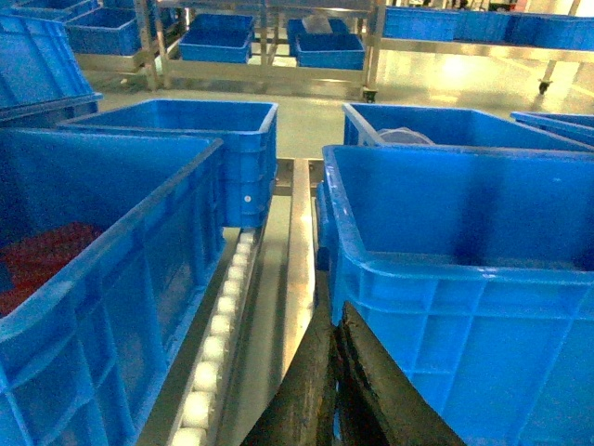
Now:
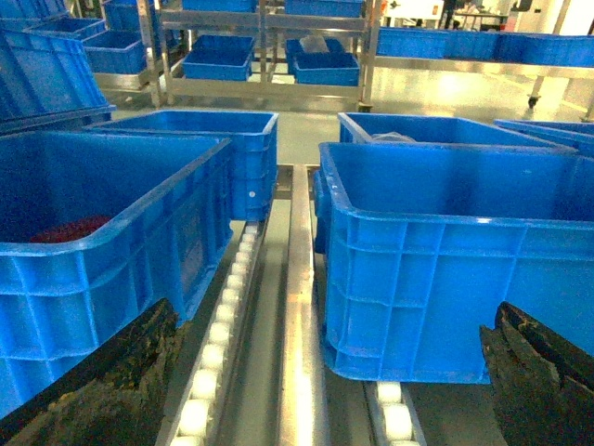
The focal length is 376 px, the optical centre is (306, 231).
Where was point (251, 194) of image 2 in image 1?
[247, 199]
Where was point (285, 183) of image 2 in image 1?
[285, 178]
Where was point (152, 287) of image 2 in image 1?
[115, 346]
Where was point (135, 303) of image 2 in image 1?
[87, 379]
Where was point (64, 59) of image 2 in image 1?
[41, 42]
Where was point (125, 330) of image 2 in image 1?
on the gripper
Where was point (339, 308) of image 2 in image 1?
hidden
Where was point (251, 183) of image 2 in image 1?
[246, 187]
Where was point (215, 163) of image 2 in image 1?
[204, 171]
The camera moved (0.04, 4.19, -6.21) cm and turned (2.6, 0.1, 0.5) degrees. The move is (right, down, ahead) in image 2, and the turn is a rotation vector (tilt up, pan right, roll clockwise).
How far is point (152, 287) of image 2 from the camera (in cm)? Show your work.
Match in image 1: (115, 346)
Lens distortion: small
With the camera's turn undone = (115, 346) rotated by (-2.6, -0.1, -0.5) degrees = (112, 367)
Disparity in y = 367 − 287 = 80 px
Pixels from centre = 367 − 231 = 136 px
Depth = (focal length × move down − pixels from centre × move ahead) ÷ disparity = (376 × 4.19 − 136 × (-6.21)) ÷ 80 = (1575.44 − (-844.56)) ÷ 80 = 2420 ÷ 80 = 30.2 cm
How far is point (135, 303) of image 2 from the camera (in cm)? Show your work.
Match in image 1: (87, 379)
Lens distortion: small
With the camera's turn undone = (87, 379) rotated by (-2.6, -0.1, -0.5) degrees = (83, 401)
Disparity in y = 401 − 303 = 98 px
Pixels from centre = 401 − 231 = 170 px
Depth = (focal length × move down − pixels from centre × move ahead) ÷ disparity = (376 × 4.19 − 170 × (-6.21)) ÷ 98 = (1575.44 − (-1055.7)) ÷ 98 = 2631.14 ÷ 98 = 26.8 cm
